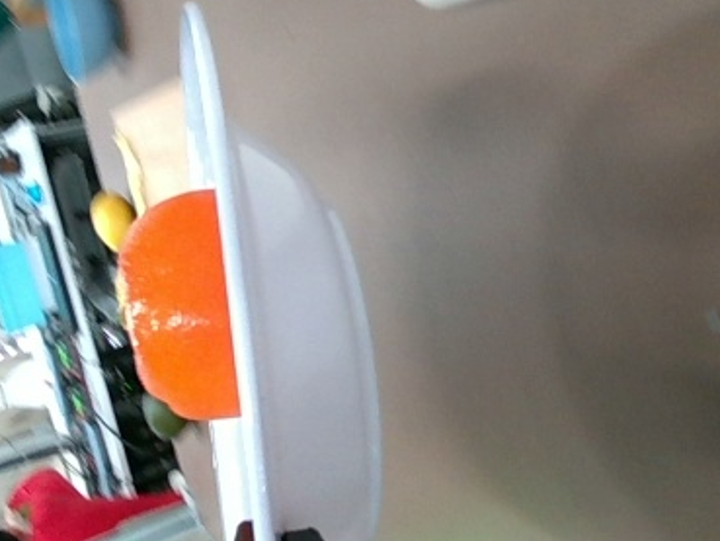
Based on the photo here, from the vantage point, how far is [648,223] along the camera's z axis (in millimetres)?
296

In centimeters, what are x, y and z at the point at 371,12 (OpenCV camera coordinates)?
(0.6, -14.4, 42.5)

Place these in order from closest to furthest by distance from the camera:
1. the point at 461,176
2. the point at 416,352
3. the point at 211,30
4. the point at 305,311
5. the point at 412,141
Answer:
the point at 305,311, the point at 461,176, the point at 412,141, the point at 416,352, the point at 211,30

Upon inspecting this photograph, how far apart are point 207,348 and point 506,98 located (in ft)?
0.696

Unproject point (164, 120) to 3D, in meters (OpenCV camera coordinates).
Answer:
(-0.203, -0.156, 0.784)

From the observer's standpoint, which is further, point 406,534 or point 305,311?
point 406,534

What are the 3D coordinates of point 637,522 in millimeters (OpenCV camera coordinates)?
(127, 116, 346)

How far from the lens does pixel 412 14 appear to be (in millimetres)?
392

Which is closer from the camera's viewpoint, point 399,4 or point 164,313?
point 164,313

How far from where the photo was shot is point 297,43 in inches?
20.10

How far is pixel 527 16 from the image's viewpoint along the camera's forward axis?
0.323 meters

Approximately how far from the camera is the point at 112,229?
1065 millimetres

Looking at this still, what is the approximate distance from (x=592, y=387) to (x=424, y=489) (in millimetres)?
211

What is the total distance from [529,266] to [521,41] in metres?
0.104

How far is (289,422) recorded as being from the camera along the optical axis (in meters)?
0.151

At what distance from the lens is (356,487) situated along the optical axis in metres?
0.166

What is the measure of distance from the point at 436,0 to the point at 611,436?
222 mm

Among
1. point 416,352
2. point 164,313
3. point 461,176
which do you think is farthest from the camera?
point 416,352

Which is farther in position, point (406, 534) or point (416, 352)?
point (406, 534)

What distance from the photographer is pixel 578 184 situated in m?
0.323

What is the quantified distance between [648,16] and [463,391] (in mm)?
241

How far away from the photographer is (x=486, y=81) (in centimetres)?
35.6

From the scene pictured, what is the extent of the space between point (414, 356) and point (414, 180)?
0.392ft
